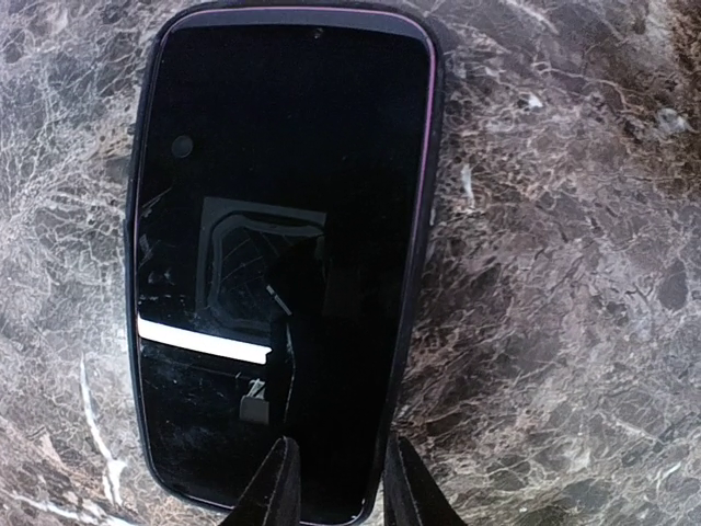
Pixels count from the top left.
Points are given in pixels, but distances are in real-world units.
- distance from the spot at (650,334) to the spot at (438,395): 8 cm.
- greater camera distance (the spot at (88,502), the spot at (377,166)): The spot at (88,502).
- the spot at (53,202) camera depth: 10 cm.
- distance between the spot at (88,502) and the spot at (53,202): 13 cm.
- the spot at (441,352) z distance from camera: 10 cm.
